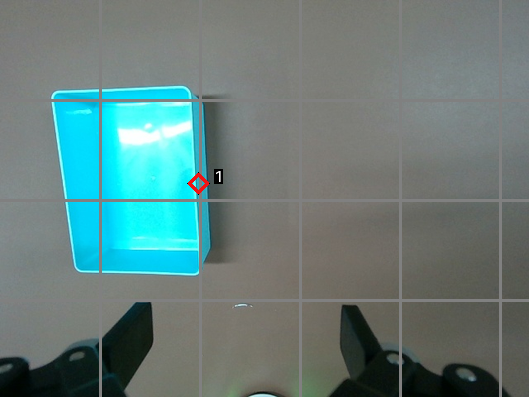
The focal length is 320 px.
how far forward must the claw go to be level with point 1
41.2 cm
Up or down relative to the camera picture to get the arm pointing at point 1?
up
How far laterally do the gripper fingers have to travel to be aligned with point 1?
left by 11.2 cm
